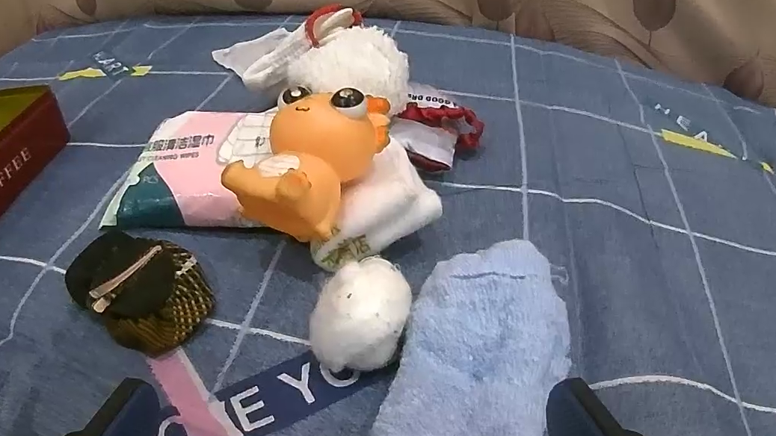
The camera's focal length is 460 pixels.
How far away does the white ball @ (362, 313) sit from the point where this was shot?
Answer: 15.9 cm
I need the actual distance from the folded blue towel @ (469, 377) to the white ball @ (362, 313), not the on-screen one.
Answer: 4.4 cm
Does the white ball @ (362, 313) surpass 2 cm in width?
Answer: Yes
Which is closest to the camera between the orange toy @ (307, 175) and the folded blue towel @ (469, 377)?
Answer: The folded blue towel
